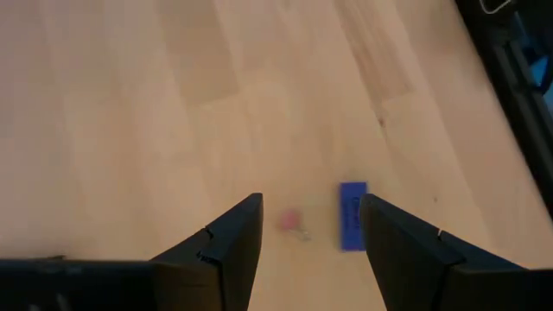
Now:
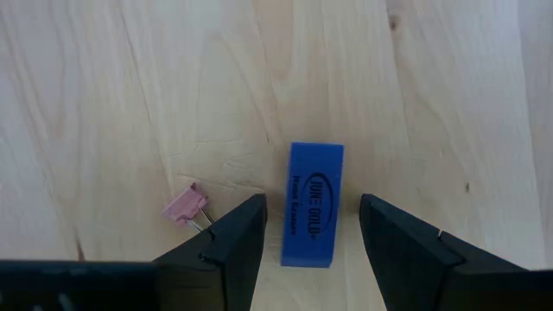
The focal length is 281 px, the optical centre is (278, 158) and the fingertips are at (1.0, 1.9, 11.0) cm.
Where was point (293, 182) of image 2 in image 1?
[344, 203]
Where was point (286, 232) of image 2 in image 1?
[342, 231]
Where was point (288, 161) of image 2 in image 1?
[339, 192]
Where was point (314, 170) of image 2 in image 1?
[353, 196]
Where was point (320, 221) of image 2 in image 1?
[359, 222]
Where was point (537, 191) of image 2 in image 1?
[472, 199]
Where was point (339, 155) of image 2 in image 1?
[364, 187]
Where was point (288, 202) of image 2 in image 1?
[342, 214]
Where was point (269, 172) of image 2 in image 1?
[329, 198]
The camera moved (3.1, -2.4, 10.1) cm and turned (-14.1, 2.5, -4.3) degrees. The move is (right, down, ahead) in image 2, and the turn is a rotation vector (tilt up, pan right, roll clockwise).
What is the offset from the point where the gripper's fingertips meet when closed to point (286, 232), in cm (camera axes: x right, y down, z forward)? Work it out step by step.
Match in image 1: (342, 231)
Lens distortion: small
Without the rotation = (342, 231) rotated by (14.1, -2.5, 4.3) degrees = (324, 164)
Disparity in y = 164 − 232 = -68 px
Pixels from centre = 164 − 158 = 6 px
Depth = (focal length × move down − pixels from centre × move ahead) / disparity = (281 × (-2.4) − 6 × 10.1) / (-68) = (-674.4 − 60.6) / (-68) = -735 / (-68) = 10.8 cm
Right of the camera = (x − centre x) × depth / focal length = (286 − 278) × 10.8 / 281 = 0.3 cm
Down from the camera = (y − centre y) × depth / focal length = (232 − 158) × 10.8 / 281 = 2.8 cm
Offset = (right, down, depth) − fingertips = (0.3, 2.8, 10.8) − (1.0, 1.9, 11.0) = (-0.7, 0.9, -0.2) cm
Is that point where the fingertips would close? yes
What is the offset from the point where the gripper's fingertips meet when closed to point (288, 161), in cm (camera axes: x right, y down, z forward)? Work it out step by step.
Match in image 1: (339, 192)
Lens distortion: small
Without the rotation = (339, 192) rotated by (14.1, -2.5, 4.3) degrees = (326, 127)
Disparity in x = 326 − 288 = 38 px
Pixels from centre = 326 − 278 = 48 px
Depth = (focal length × move right − pixels from centre × move ahead) / disparity = (281 × 3.1 − 48 × 10.1) / 38 = (871.1 − 484.8) / 38 = 386.3 / 38 = 10.2 cm
Right of the camera = (x − centre x) × depth / focal length = (288 − 278) × 10.2 / 281 = 0.4 cm
Down from the camera = (y − centre y) × depth / focal length = (161 − 158) × 10.2 / 281 = 0.1 cm
Offset = (right, down, depth) − fingertips = (0.4, 0.1, 10.2) − (1.0, 1.9, 11.0) = (-0.6, -1.8, -0.8) cm
Is that point where the fingertips would close? no
